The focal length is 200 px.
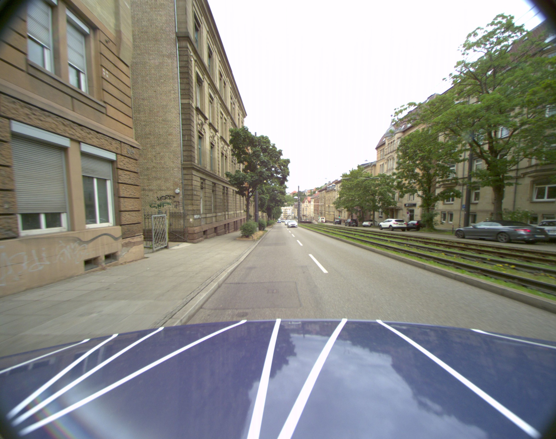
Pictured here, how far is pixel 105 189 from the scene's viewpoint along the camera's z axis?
5959mm

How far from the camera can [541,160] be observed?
1541 centimetres

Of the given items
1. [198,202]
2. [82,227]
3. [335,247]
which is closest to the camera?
[82,227]

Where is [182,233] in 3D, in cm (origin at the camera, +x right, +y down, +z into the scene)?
(-586, 70, 1183)

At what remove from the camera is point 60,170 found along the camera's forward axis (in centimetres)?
467

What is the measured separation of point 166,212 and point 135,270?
21.5 feet

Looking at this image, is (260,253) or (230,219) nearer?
(260,253)

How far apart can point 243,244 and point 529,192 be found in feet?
87.4

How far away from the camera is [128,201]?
6.57 meters

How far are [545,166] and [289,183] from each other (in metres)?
22.1

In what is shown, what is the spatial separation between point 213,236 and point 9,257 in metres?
11.4

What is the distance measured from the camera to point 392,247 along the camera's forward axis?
35.0ft

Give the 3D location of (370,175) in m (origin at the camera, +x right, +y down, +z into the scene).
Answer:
(19.34, -9.88, 41.45)

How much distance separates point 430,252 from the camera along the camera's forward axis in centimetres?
854

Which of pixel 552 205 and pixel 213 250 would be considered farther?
pixel 552 205

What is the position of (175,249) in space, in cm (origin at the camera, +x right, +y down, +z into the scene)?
(-565, 152, 1060)

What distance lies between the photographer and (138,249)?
277 inches

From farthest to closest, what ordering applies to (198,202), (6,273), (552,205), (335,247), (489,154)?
(552,205), (489,154), (198,202), (335,247), (6,273)

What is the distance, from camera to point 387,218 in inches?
1657

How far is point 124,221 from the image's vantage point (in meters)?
6.40

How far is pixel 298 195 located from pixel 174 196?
4378 cm

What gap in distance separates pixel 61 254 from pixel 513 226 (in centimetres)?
2034
